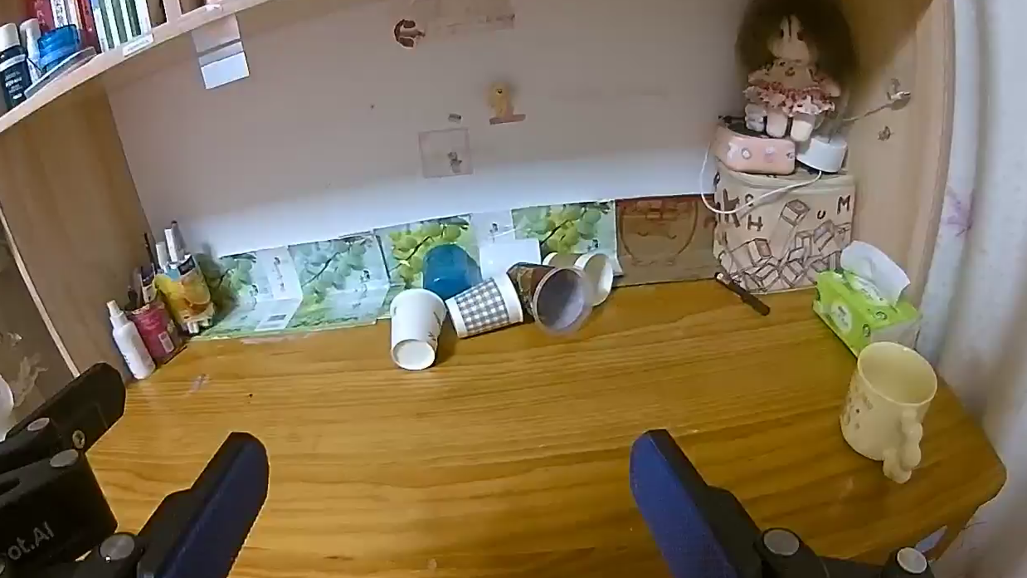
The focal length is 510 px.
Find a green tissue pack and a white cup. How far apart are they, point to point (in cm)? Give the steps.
Green tissue pack: pixel (863, 313), depth: about 43.3 cm
White cup: pixel (416, 330), depth: about 59.6 cm
Offset across the image: about 49.7 cm
Depth offset = 59.6 - 43.3 = 16.3 cm
Distance = sqrt(offset across the image^2 + depth offset^2) = sqrt(49.7^2 + 16.3^2) = 52.3 cm
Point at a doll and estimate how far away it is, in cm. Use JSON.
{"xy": [788, 68], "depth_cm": 50.5}
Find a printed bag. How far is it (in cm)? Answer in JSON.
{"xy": [784, 230], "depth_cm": 55.9}
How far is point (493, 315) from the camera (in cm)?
62.6
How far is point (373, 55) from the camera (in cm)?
63.5
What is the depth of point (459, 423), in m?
0.520
